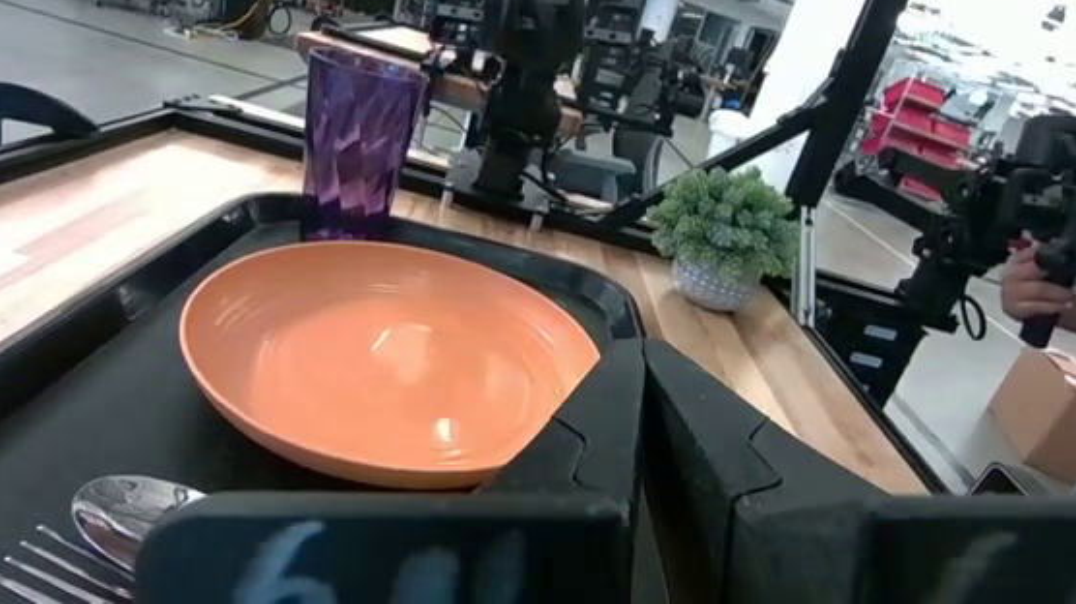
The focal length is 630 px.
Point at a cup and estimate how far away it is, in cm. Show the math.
Location: (366, 91)
Endpoints: (306, 143), (406, 149)
Size in pixels = √((406 − 306)² + (149 − 143)²) = 100 px
Physical size ≈ 7.6 cm
Distance from the camera = focal length × physical size ÷ size in pixels = 630 × 7.6 ÷ 100 = 47.9 cm
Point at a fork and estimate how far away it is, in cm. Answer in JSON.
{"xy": [10, 562], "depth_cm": 22.8}
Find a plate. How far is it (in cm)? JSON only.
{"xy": [384, 359], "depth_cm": 40.5}
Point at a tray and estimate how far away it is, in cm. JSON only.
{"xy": [88, 393], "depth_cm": 31.0}
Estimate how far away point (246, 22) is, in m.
4.684
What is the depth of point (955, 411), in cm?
294.7
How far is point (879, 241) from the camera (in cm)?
480.9
